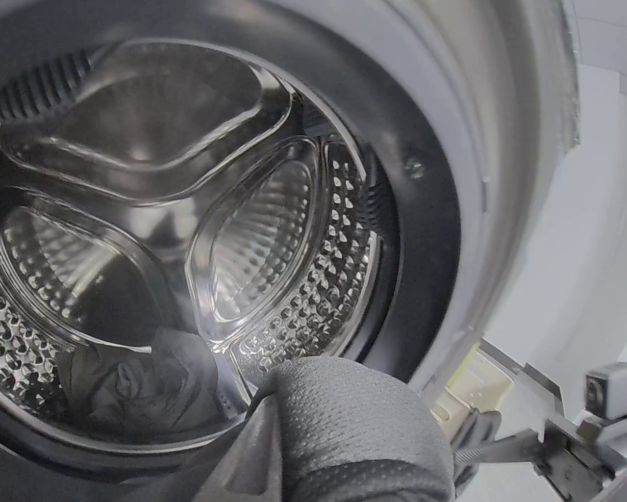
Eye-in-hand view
I want to know how far the steel drum at pixel (142, 209) is from the camera.
Roughly 27.3 cm
Please compute the straight-line distance between the steel drum at pixel (142, 209) and the surface at (188, 102).
Roughly 14.5 cm
Work out how far the surface at (126, 198) is from the camera's viewpoint.
Roughly 25.8 cm
